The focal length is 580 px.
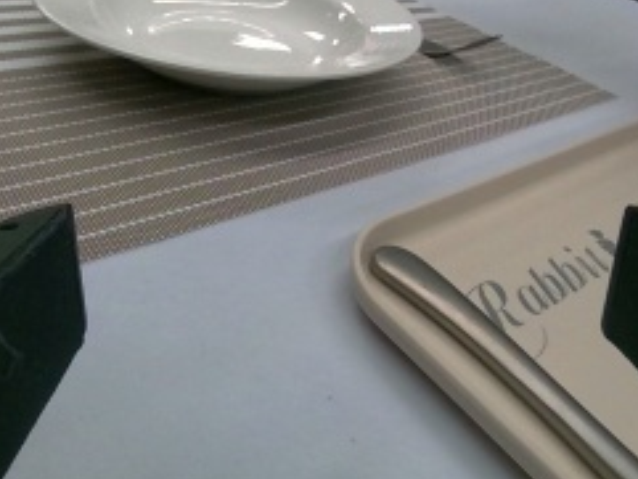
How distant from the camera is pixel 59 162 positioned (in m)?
0.226

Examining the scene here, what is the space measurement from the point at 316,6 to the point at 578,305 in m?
0.254

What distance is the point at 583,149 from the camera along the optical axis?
297mm

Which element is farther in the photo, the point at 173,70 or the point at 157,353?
the point at 173,70

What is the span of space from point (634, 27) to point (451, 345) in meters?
0.498

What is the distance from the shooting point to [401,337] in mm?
175

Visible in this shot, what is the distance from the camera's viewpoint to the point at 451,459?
0.159 meters

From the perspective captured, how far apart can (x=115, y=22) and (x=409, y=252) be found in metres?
0.214

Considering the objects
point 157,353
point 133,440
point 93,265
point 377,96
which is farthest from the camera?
point 377,96

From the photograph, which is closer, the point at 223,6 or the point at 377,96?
the point at 377,96

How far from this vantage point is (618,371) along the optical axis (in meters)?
0.191

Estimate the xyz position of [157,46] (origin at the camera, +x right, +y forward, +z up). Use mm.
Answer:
(-90, 311, 108)

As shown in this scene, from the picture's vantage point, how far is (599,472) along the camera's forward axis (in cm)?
15.7

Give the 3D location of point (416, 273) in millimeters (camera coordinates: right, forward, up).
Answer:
(33, 201, -12)

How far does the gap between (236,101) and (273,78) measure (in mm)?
55

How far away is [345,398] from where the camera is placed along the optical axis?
16.7 centimetres

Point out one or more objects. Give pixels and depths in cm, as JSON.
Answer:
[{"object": "metal knife", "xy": [528, 385], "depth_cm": 17.2}, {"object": "white deep plate", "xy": [228, 11], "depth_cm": 36.8}]

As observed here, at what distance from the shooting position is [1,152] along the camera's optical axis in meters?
0.223
